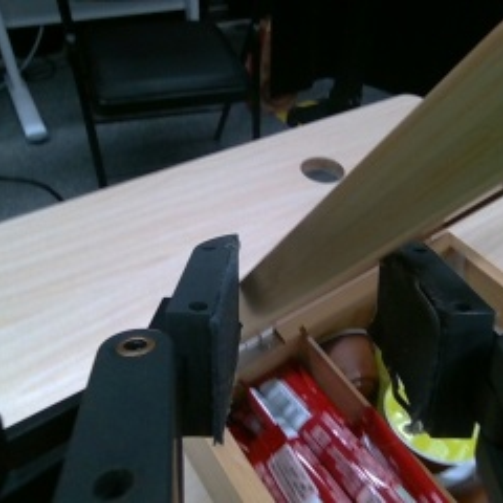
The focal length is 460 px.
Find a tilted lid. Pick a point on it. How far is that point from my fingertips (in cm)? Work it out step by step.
Where the fingertips would meet: at (311, 281), depth: about 11.4 cm
Tilted lid: at (478, 116), depth: about 5.1 cm
Ahead = object depth - fingertip depth = 5.1 - 11.4 = -6.3 cm
Right of the fingertips: about 1.4 cm
Down from the fingertips: about -2.3 cm
Total distance = sqrt(ahead^2 + right^2 + down^2) = sqrt((-6.3)^2 + 1.4^2 + (-2.3)^2) = 6.9 cm
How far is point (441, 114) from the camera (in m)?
0.054
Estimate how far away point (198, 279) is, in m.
0.084
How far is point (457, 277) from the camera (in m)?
0.085
